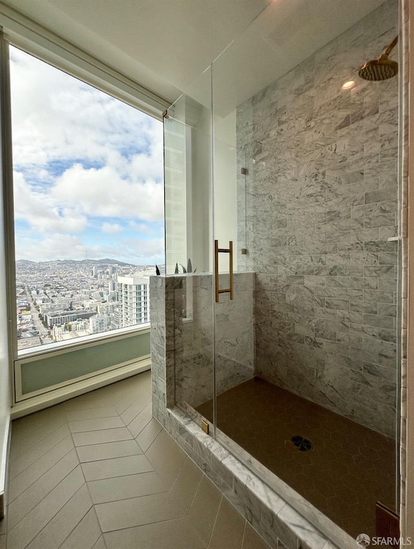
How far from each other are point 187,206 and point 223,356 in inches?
51.8

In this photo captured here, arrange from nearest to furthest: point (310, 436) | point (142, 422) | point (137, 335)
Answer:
1. point (310, 436)
2. point (142, 422)
3. point (137, 335)

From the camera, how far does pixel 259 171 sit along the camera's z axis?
2.10 meters

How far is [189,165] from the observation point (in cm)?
199

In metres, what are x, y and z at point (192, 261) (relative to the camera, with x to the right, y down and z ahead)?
(-0.12, -0.11, 1.91)

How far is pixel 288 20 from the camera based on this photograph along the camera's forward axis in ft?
4.95

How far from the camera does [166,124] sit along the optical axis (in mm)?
2068

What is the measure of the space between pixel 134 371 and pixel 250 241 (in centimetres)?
188

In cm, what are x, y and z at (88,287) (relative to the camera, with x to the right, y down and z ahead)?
(-124, 14, 238)

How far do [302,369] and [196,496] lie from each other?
117 cm

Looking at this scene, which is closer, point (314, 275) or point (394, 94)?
point (394, 94)

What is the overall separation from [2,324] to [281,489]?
1887 millimetres

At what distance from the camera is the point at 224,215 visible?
192 centimetres

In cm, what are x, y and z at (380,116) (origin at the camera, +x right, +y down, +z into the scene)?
(108, -98, 140)

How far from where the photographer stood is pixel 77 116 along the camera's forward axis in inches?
85.6

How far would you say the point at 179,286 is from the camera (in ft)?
5.69

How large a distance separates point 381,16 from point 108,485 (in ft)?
9.83

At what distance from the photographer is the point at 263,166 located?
2078 mm

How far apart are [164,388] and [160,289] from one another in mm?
737

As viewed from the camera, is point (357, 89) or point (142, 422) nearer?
point (357, 89)

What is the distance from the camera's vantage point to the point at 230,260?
1.81 metres

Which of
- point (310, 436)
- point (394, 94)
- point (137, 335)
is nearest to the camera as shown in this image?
point (394, 94)
